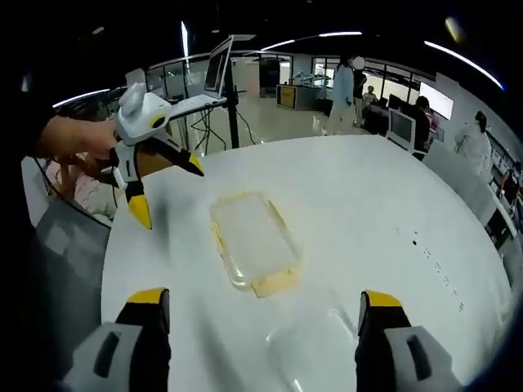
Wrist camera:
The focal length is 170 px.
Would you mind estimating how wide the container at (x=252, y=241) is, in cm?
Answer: 11.6 centimeters
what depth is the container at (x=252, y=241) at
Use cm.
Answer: 26.6 centimeters
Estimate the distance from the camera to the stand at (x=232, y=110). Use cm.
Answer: 67.7 centimeters
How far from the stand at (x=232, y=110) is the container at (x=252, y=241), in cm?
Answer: 65.5 centimeters
